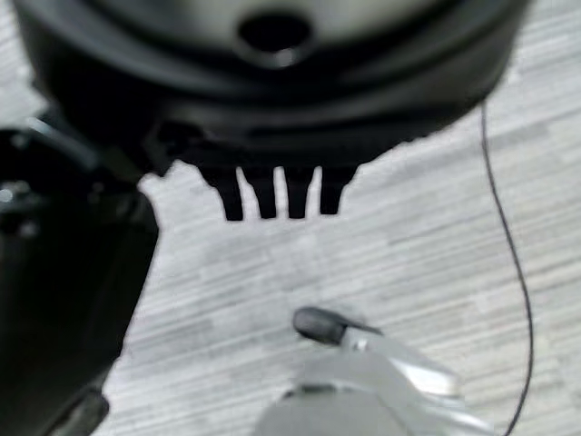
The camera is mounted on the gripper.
### which of the spot at pixel (530, 210) and the spot at pixel (33, 405) does the camera see from farther away
Return JSON.
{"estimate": "spot at pixel (530, 210)"}

### which of the spot at pixel (555, 293) and the spot at pixel (114, 349) does the camera see from farther away
Return JSON.
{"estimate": "spot at pixel (555, 293)"}

### which of the spot at pixel (553, 153) and the spot at pixel (145, 315) does the camera see from farther away
Return JSON.
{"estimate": "spot at pixel (145, 315)"}

### How far off is the spot at pixel (183, 296) from the spot at pixel (33, 405) (metres)? Return JSON.
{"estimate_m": 0.657}

